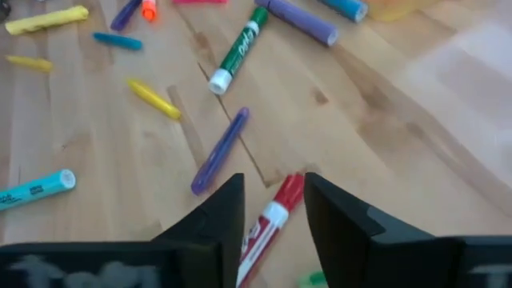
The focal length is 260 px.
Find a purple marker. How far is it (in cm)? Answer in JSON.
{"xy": [219, 149], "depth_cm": 22.2}
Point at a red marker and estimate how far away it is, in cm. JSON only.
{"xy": [270, 220], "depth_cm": 18.1}
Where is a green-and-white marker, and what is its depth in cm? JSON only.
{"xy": [238, 49], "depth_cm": 26.6}
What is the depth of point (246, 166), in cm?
21.5
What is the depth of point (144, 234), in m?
0.201
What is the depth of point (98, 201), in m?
0.224
